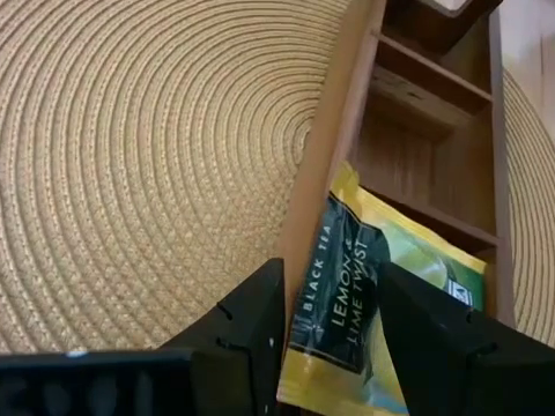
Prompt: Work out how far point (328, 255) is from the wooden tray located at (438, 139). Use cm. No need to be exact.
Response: 13cm

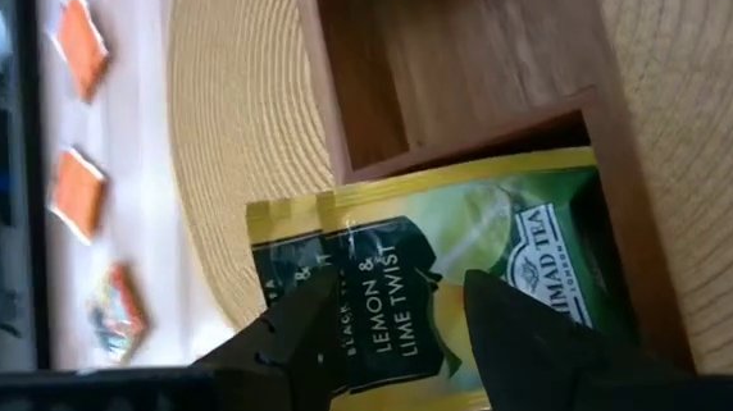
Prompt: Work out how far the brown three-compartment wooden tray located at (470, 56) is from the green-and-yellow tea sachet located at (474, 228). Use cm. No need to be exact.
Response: 8cm

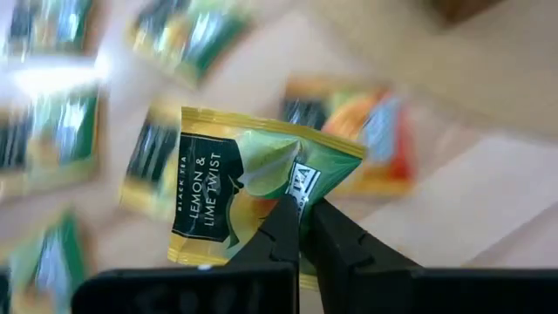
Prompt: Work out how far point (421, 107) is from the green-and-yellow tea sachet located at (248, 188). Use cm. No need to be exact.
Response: 11cm

